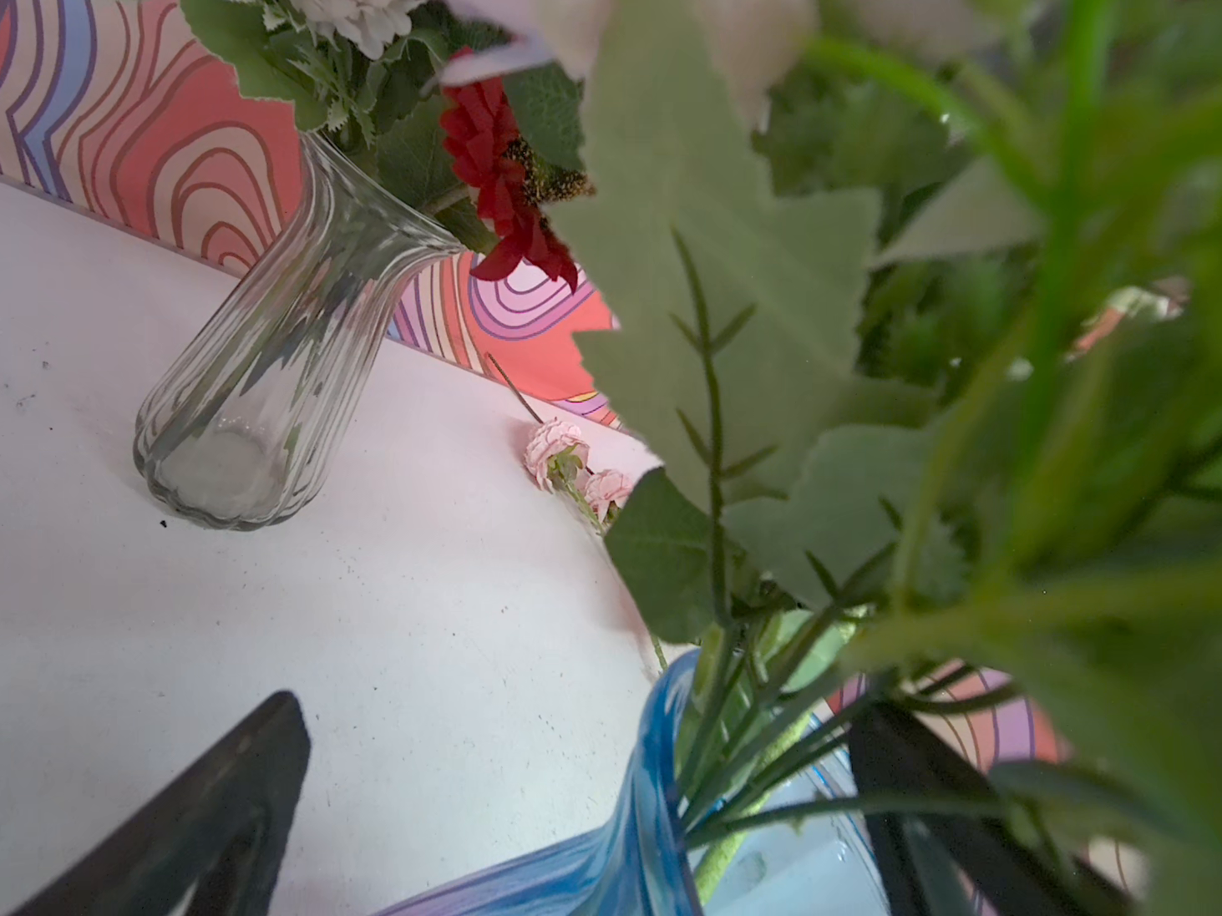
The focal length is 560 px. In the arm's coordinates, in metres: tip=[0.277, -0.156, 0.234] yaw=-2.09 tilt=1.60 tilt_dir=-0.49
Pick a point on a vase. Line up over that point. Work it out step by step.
Vase: at (246, 410)
Going straight down, the gripper lands: below the picture
Error right in the picture ≈ -0.108 m
Error up in the picture ≈ 0.201 m
Picture right, in the arm's axes = (cos(yaw), sin(yaw)) = (cos(-2.09), sin(-2.09)) = (-0.496, -0.868)
Picture up, in the arm's axes = (-sin(yaw), cos(yaw)) = (0.868, -0.496)
Move = error right × picture right + error up × picture up = -0.108 × (-0.496, -0.868) + 0.201 × (0.868, -0.496) = (0.228, -0.006) m
Goal = tip + move = (0.277, -0.156) + (0.228, -0.006) = (0.505, -0.162) m
Length of the move = √(0.228² + (-0.006)²) = 0.228 m
Already lined up (within 0.02 m)? 0.228 ≥ 0.02, so no
